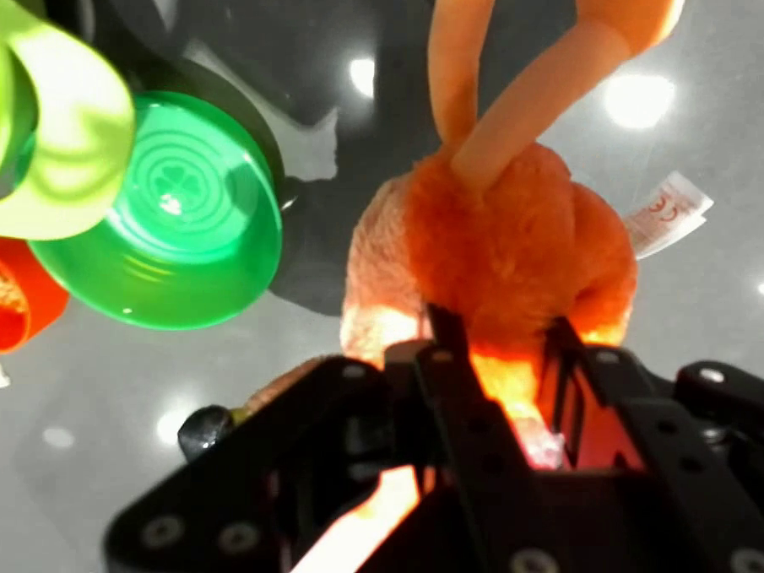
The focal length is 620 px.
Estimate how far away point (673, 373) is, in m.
0.39
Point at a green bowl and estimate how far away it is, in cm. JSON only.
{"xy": [171, 266], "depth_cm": 34.4}
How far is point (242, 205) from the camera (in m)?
0.32
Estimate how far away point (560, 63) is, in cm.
14.0
